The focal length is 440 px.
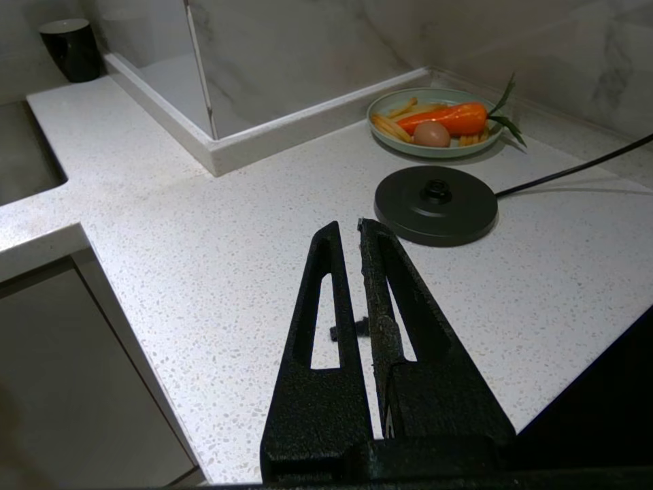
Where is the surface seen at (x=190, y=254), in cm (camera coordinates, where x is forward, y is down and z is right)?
(47.7, 1.0, -14.8)

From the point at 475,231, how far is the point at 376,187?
14.3 cm

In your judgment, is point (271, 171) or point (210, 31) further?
point (271, 171)

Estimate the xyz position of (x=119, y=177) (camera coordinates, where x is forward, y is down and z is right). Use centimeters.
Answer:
(60.1, -9.3, -28.5)

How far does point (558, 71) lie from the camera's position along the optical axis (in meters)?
0.593

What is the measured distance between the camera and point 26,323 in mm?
575

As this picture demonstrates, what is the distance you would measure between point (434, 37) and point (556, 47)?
0.670 ft

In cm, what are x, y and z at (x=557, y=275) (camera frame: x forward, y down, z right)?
(43.2, 3.0, 22.8)

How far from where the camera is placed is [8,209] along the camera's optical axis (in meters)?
0.553

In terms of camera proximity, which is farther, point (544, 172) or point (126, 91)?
point (126, 91)

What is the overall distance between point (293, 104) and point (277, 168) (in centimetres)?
10.3

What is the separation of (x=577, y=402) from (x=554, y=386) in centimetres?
1.8

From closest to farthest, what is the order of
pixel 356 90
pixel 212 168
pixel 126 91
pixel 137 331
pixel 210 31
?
1. pixel 137 331
2. pixel 210 31
3. pixel 212 168
4. pixel 356 90
5. pixel 126 91

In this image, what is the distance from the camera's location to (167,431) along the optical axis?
0.878 metres

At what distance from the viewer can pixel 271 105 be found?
606mm

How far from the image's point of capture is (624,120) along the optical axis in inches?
21.86

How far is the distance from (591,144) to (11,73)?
1055 millimetres

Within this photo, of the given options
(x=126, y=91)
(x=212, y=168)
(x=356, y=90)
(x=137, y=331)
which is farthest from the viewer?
(x=126, y=91)

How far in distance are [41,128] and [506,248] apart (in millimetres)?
743

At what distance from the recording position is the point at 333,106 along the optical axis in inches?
25.86

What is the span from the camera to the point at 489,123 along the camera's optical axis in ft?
2.107

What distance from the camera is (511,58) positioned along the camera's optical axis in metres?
0.637

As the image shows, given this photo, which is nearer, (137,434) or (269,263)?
(269,263)
